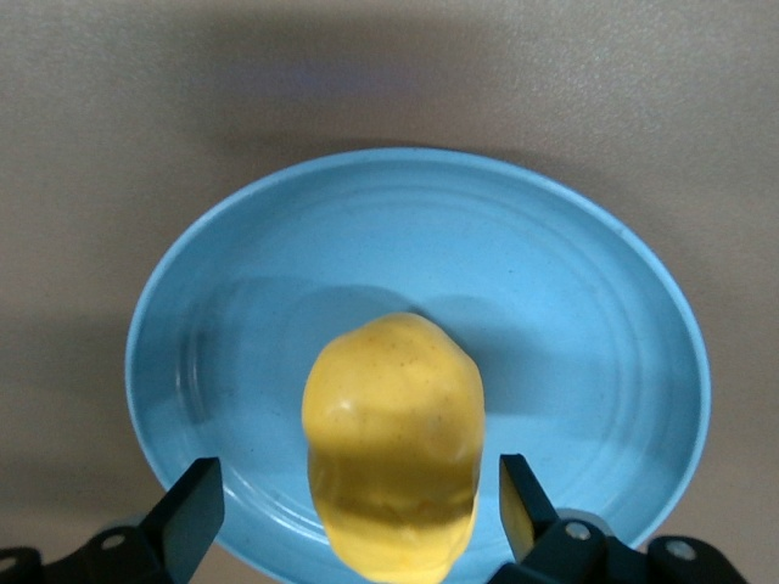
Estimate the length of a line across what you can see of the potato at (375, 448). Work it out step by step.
Real size ≈ 5.1 cm
Opposite edges: (308, 448), (482, 448)
Size in the image = 482 − 308 = 174 px
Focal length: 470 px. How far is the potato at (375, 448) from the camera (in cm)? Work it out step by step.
Distance from the camera = focal length × real size ÷ size in the image = 470 × 5.1 ÷ 174 = 13.8 cm
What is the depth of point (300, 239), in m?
0.15
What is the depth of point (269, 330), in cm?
16.6
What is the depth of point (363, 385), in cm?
13.0
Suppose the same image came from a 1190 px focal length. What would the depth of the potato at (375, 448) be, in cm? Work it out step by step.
Distance from the camera = focal length × real size ÷ size in the image = 1190 × 5.1 ÷ 174 = 34.9 cm
